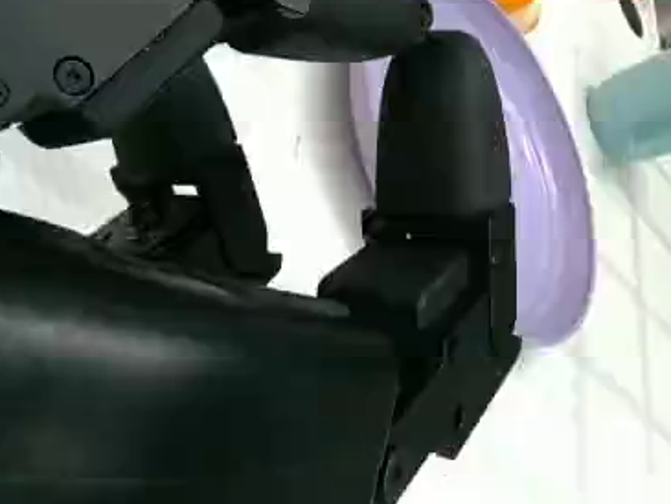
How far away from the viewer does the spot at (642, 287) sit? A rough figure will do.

I'd estimate 50 centimetres.

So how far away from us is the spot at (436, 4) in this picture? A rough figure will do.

About 36 centimetres.

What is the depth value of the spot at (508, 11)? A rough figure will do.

The depth is 42 centimetres.

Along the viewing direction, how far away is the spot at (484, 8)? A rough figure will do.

That's 38 centimetres.

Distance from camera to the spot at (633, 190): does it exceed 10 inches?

yes

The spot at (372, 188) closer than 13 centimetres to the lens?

no

